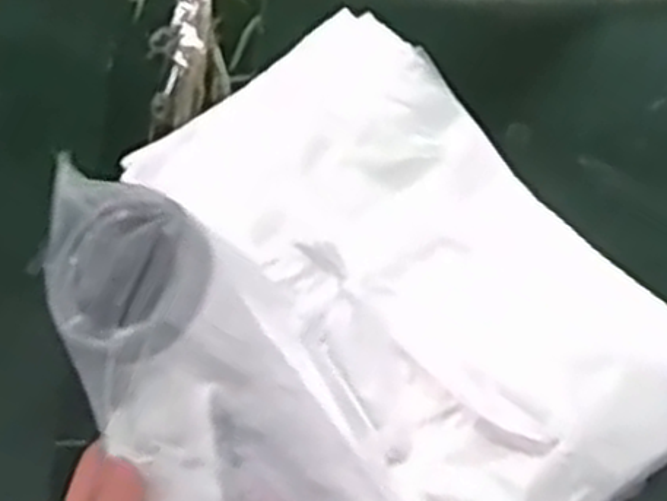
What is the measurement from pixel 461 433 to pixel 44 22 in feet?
1.079

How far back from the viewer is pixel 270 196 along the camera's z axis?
1.551 ft

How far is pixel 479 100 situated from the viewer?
55.6 centimetres

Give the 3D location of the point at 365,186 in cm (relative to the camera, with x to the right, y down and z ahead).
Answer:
(1.4, -2.7, 48.1)

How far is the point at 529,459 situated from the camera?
435 mm

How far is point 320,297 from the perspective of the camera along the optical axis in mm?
450

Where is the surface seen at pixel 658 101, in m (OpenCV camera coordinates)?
(0.164, -0.074, 0.559)

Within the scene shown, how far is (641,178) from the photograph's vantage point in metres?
0.545

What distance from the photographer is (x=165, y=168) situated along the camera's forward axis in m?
0.475

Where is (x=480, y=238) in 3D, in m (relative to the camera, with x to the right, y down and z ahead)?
(0.065, -0.005, 0.483)

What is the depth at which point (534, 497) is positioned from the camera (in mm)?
431

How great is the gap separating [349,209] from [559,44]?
166mm

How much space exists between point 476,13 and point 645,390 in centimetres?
22.1

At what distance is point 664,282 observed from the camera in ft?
1.695

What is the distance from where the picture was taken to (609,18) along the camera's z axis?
0.573 metres
